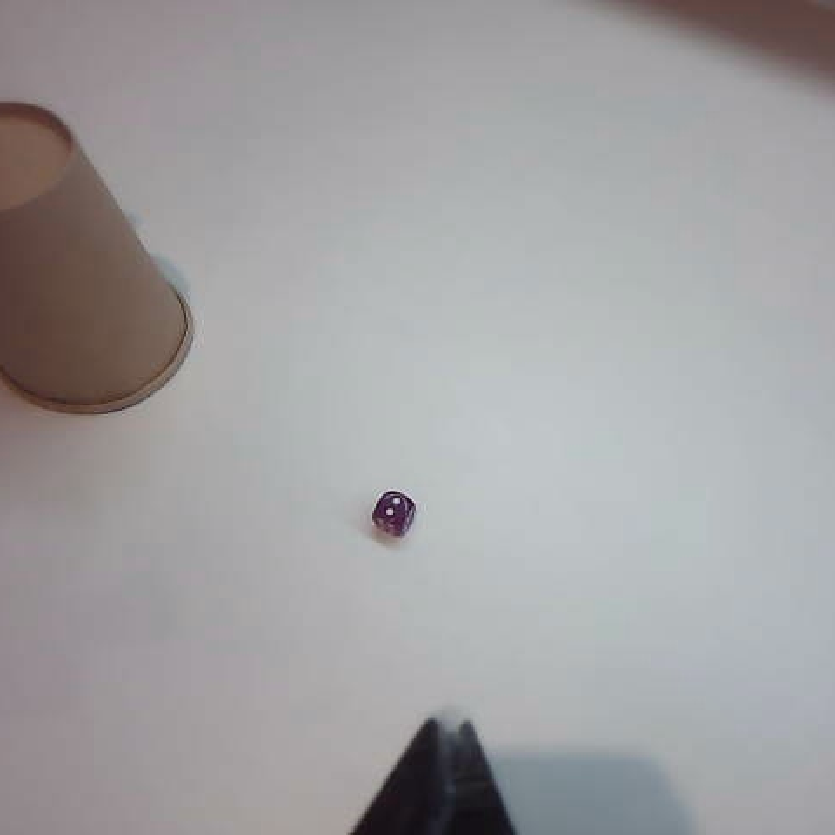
**How far to the left or right of where the gripper is pointing is the tan paper cup at (84, 326), in m?**
Around 0.151 m left.

**depth of the tan paper cup at (84, 326)
(in m)**
0.283 m from the camera.

